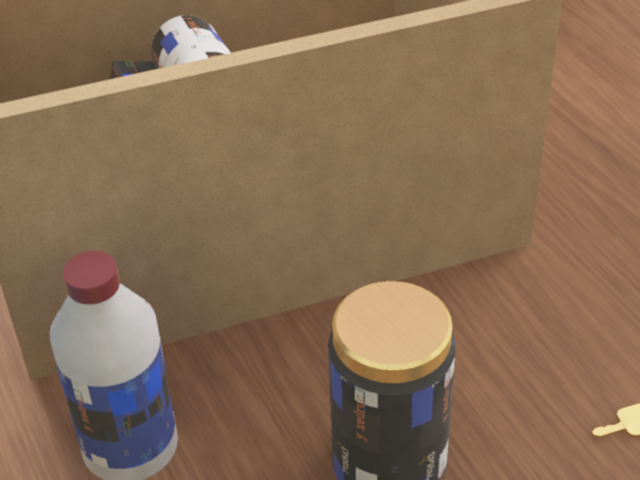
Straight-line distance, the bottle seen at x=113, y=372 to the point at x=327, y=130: 206 mm.
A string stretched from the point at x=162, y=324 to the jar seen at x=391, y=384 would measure 228 mm.
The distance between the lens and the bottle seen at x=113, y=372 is 681 mm.
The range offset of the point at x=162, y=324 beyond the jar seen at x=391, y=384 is 172 mm.
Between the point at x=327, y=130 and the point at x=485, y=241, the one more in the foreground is the point at x=327, y=130.
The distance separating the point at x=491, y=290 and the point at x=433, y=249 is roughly 52 mm.
